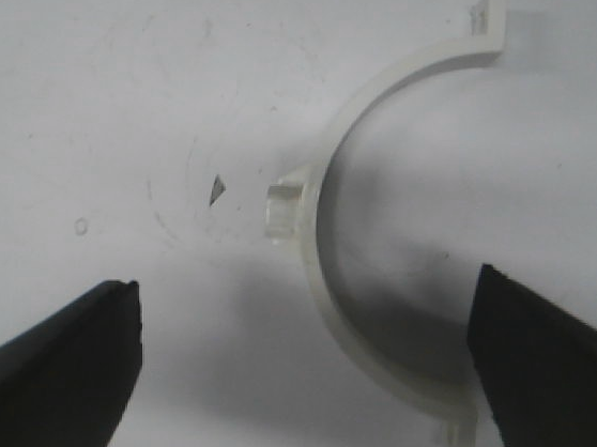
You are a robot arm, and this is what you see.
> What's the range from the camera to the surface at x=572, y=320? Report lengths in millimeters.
89 mm or so.
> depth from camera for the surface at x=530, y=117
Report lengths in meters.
It's roughly 0.179 m from the lens.
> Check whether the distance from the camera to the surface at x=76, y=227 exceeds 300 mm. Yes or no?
No
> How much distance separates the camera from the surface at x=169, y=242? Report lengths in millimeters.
Depth: 188 mm.
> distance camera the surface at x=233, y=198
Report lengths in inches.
The camera is 7.3 in from the surface at x=233, y=198.
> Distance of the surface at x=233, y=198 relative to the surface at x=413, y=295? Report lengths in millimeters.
That's roughly 72 mm.
